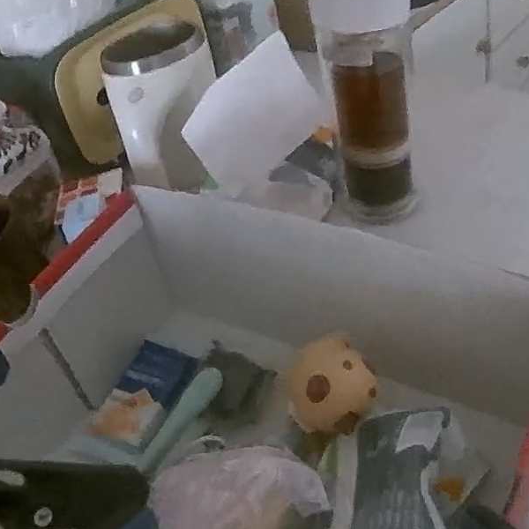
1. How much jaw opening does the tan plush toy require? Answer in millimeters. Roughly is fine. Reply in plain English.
Measured across, the tan plush toy comes to 42 millimetres.
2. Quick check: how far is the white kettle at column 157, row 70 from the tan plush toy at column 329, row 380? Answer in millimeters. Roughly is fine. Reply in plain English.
The real-world distance between the white kettle at column 157, row 70 and the tan plush toy at column 329, row 380 is approximately 299 millimetres.
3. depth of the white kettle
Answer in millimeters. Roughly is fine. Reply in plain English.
The camera's distance to the white kettle comes out to 451 millimetres.
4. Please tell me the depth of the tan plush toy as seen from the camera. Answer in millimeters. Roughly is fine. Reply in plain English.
Looking through the camera, the tan plush toy is about 301 millimetres away.
